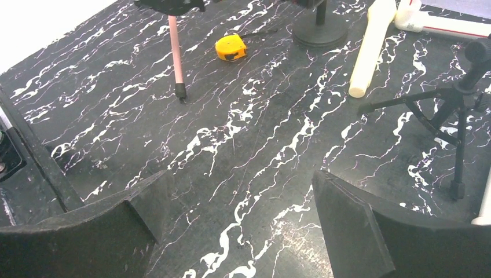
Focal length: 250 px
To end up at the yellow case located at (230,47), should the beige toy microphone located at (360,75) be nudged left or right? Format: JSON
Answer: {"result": "left"}
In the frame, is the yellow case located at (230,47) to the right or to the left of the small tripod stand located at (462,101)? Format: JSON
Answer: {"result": "left"}
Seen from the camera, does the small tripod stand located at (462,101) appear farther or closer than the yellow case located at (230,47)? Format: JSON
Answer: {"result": "closer"}
